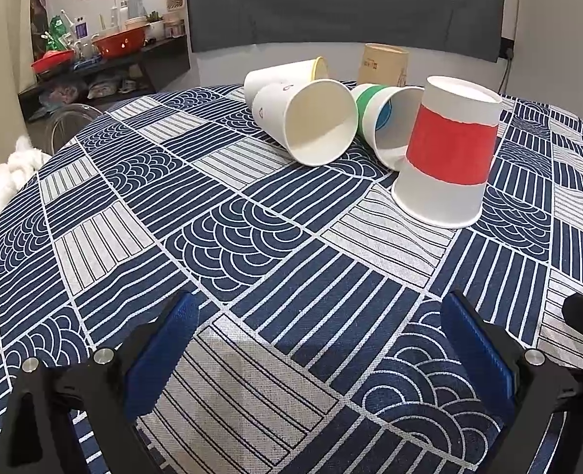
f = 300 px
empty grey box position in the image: not in frame
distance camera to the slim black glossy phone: can't see any slim black glossy phone
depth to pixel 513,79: 80 cm
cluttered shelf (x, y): 108,51
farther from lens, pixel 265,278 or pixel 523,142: pixel 523,142
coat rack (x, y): not in view
